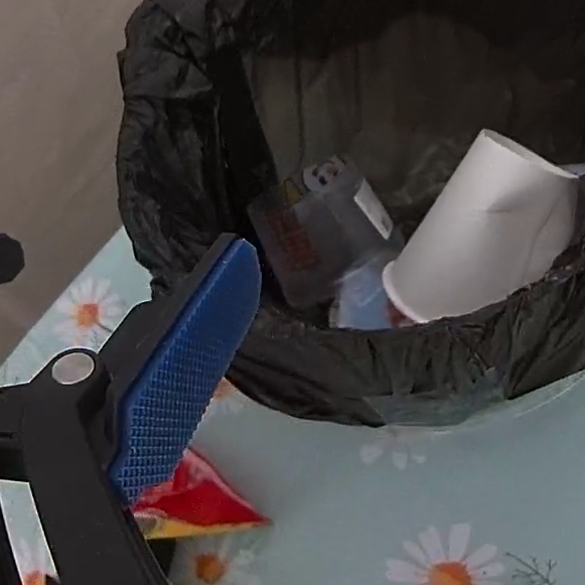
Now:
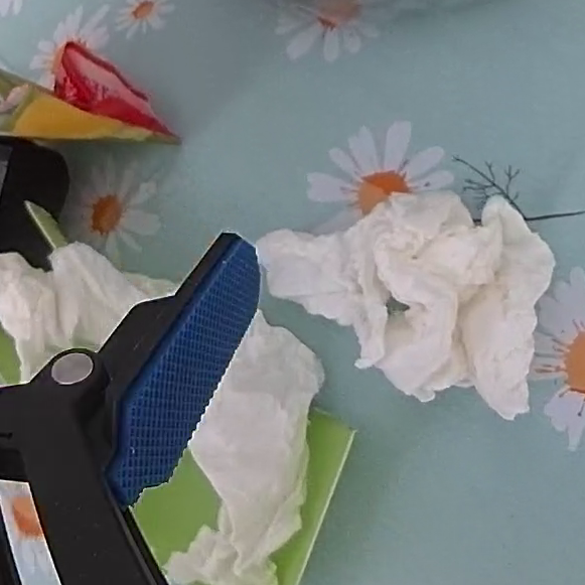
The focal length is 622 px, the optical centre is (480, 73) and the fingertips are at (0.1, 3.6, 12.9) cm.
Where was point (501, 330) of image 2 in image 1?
out of view
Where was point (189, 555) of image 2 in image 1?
out of view
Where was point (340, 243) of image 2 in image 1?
out of view
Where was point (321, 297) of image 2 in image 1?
out of view
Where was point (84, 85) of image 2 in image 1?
[183, 477]
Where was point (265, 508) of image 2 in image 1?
out of view
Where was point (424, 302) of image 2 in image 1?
out of view
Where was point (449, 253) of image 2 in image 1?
out of view
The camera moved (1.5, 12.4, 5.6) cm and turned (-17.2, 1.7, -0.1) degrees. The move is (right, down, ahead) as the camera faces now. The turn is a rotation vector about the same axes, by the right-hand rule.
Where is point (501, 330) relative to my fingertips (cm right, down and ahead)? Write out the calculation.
In image 1: out of view, so can't triangulate
Estimated depth ~ 18.7 cm
Right of the camera ~ 0.7 cm
Down from the camera ~ 8.3 cm
Offset = (right, down, depth) - fingertips = (0.7, 8.3, 18.7) - (0.1, 3.6, 12.9) = (0.6, 4.7, 5.8) cm
If I closed now, would that point be between the fingertips? no
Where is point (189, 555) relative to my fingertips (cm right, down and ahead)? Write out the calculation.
In image 1: out of view, so can't triangulate
Estimated depth ~ 13.6 cm
Right of the camera ~ -9.2 cm
Down from the camera ~ 15.3 cm
Offset = (right, down, depth) - fingertips = (-9.2, 15.3, 13.6) - (0.1, 3.6, 12.9) = (-9.3, 11.7, 0.7) cm
If I closed now, would that point be between the fingertips? no
